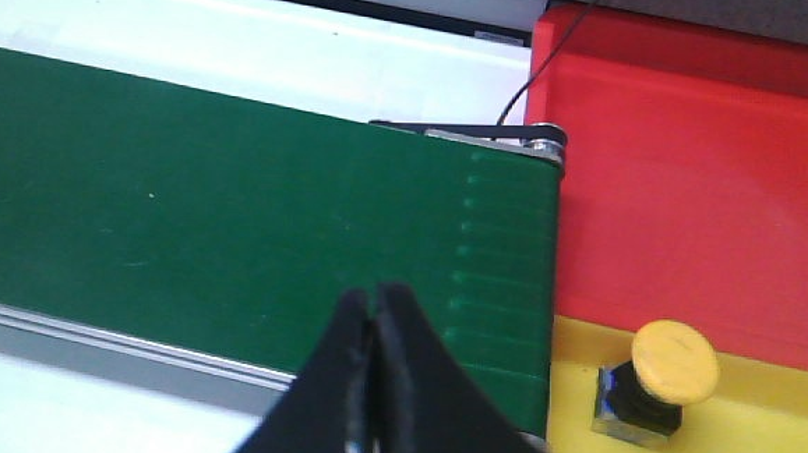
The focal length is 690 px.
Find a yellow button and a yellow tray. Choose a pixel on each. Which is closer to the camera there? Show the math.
Yellow button: at (674, 361), depth ≈ 30.6 cm
Yellow tray: at (745, 445), depth ≈ 35.8 cm
Compare the depths: 30.6 < 35.8
Closer: yellow button
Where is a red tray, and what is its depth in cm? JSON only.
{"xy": [690, 218], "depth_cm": 44.3}
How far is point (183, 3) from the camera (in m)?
0.54
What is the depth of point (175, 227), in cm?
34.1
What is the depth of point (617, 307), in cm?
37.1
